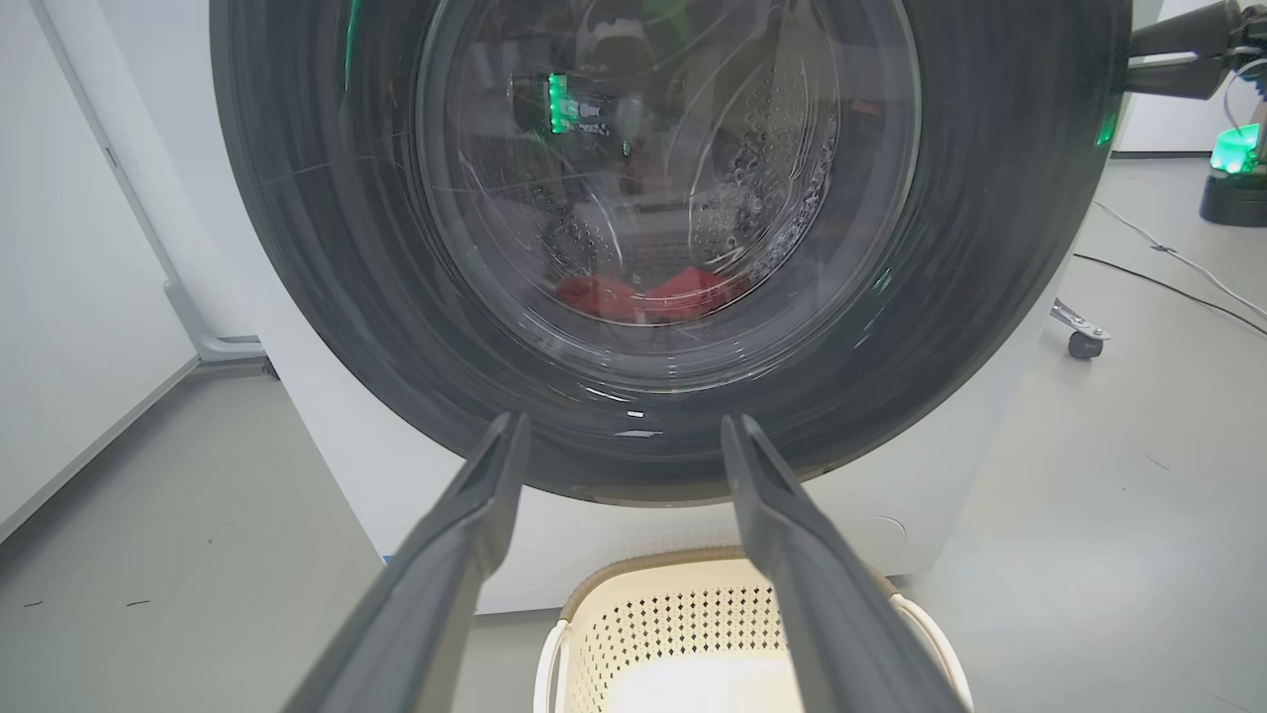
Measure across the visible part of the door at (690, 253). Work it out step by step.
Actual size ≈ 44.7 cm
Edge pixels: (266, 253), (1067, 253)
Size in the image = 1067 - 266 = 801 px
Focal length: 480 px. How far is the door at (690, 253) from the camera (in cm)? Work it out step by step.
Depth = focal length · actual size / size in the image = 480 · 44.7 / 801 = 26.8 cm
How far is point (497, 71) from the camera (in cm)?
27.7
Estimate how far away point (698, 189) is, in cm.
33.7
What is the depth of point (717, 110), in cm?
30.6
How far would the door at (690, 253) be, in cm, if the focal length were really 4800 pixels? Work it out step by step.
Depth = focal length · actual size / size in the image = 4800 · 44.7 / 801 = 267.9 cm
